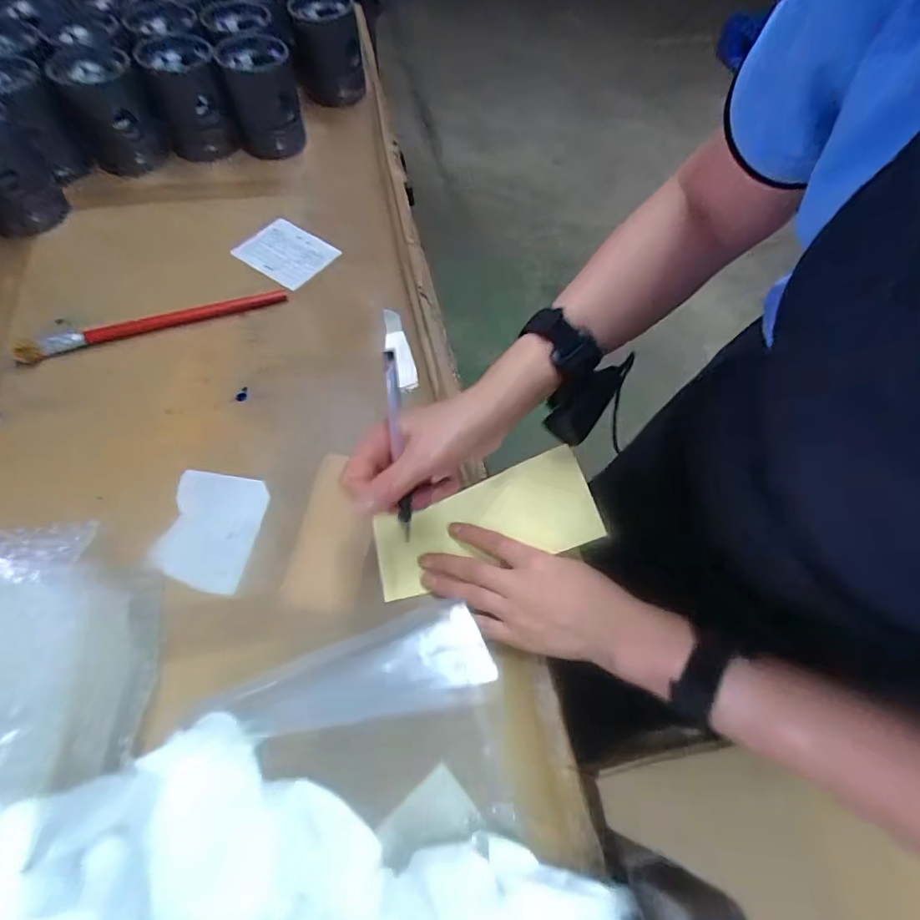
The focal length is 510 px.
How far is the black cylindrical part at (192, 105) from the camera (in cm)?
71.1
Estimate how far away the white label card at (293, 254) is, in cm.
64.4
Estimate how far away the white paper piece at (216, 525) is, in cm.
44.9
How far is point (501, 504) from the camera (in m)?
0.427
